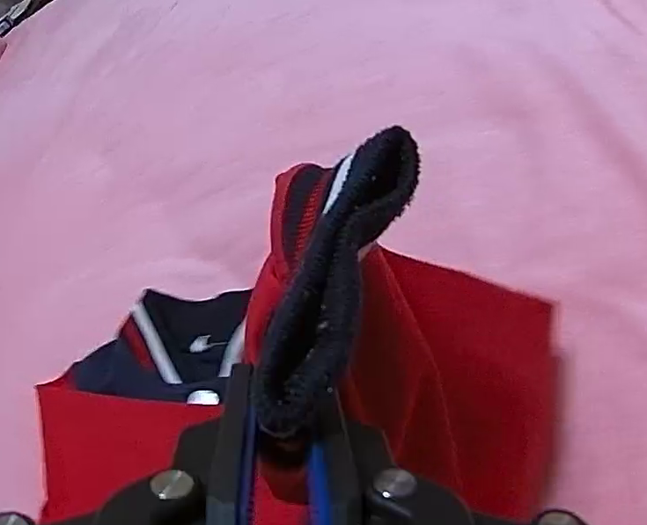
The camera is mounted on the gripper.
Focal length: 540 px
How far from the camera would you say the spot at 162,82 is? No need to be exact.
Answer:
25 inches
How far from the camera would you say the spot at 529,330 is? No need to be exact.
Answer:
10 inches
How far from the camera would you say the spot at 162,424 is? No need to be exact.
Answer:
13 inches
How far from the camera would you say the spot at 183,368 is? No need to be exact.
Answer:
14 inches
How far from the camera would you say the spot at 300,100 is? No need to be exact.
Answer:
19 inches
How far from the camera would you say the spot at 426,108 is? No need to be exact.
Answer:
16 inches
